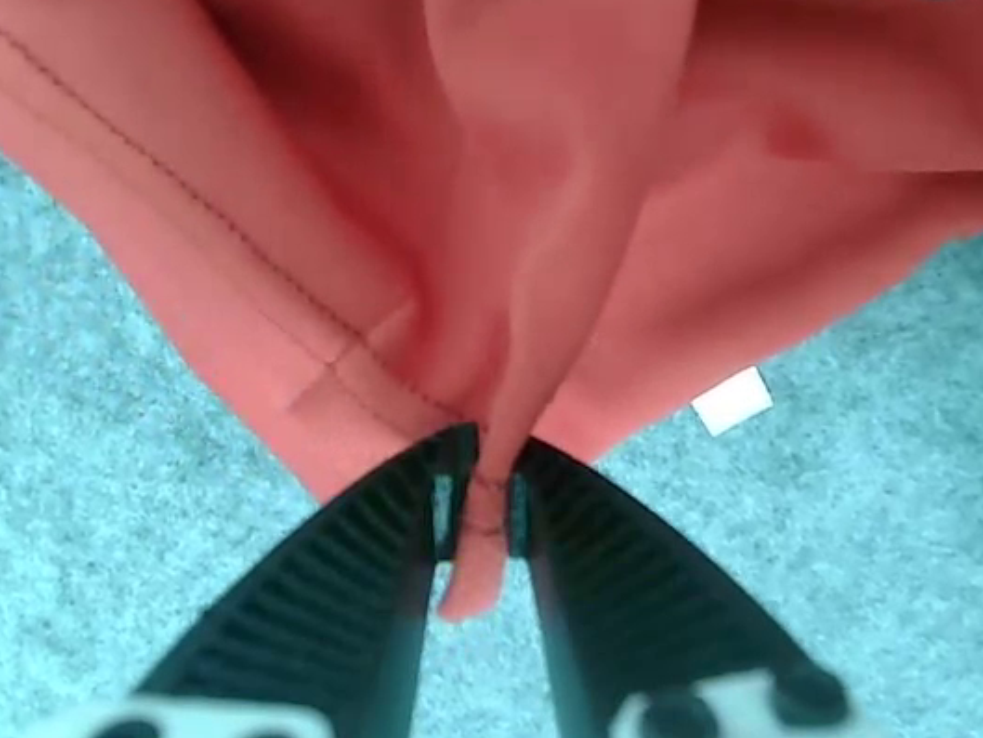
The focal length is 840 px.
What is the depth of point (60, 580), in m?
0.195
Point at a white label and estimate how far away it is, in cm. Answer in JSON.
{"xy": [734, 400], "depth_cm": 17.5}
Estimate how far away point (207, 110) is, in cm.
13.6
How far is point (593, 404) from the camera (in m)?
0.160
